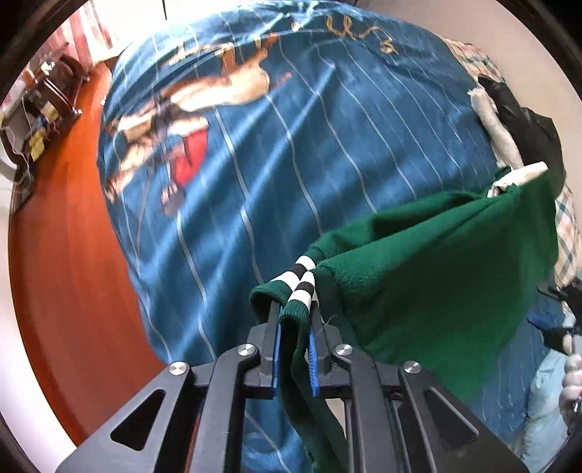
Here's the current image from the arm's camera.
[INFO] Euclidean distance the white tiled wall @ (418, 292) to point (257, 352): not in the image
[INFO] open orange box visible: no
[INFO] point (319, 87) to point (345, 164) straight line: 5.4 in
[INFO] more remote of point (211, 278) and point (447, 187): point (447, 187)
